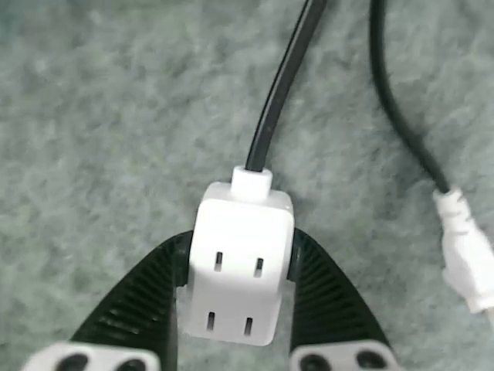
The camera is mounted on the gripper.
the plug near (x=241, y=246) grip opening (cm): 3
